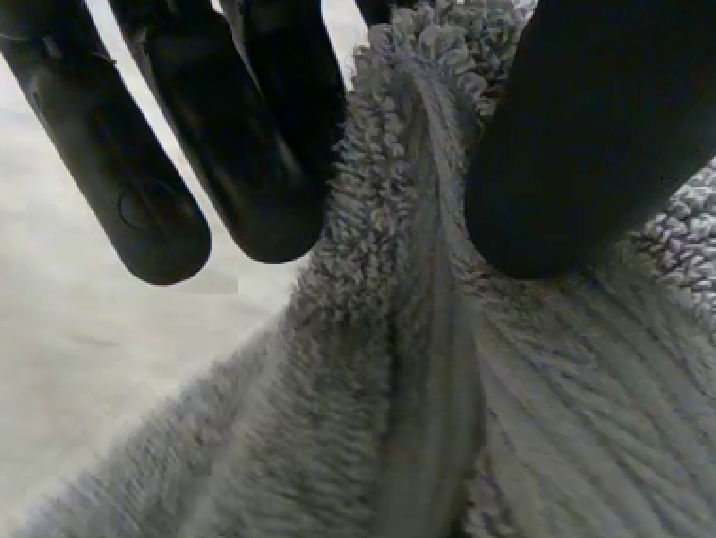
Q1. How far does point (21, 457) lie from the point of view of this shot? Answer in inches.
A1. about 21.7 inches

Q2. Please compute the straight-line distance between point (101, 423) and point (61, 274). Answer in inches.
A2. about 5.0 inches

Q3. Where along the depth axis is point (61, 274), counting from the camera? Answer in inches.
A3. about 24.0 inches

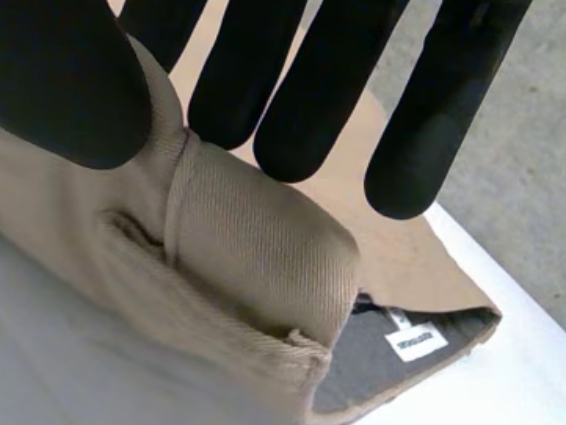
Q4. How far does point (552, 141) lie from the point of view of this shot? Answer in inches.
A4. about 24.3 inches

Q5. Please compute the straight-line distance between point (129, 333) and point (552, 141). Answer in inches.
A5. about 20.5 inches

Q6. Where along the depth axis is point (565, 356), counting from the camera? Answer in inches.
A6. about 22.4 inches

